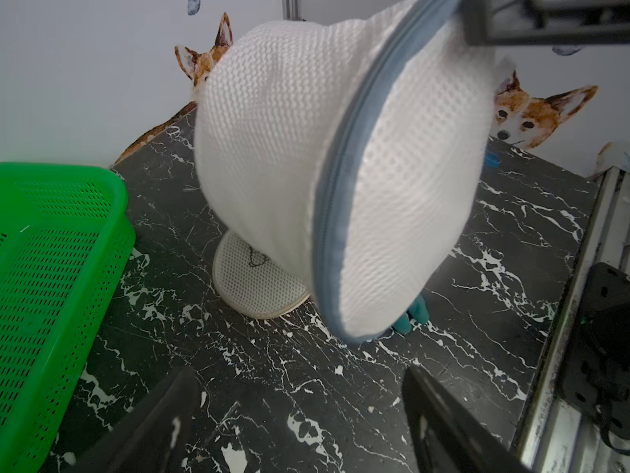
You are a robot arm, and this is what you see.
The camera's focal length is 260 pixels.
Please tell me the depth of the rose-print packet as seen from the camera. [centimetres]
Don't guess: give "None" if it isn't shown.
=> None
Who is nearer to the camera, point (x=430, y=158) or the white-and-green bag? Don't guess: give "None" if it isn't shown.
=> None
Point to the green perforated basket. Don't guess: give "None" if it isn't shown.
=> (x=13, y=287)
